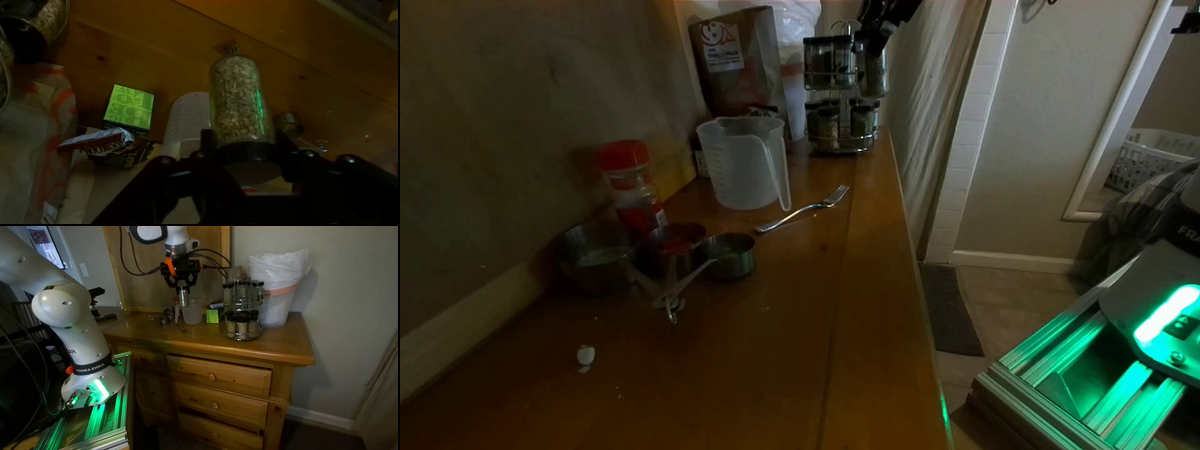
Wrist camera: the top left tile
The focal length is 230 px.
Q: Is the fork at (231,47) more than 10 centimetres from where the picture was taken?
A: Yes
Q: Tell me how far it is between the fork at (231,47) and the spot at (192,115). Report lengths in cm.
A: Roughly 11.7 centimetres
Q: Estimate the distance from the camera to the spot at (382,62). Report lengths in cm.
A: Roughly 36.8 centimetres
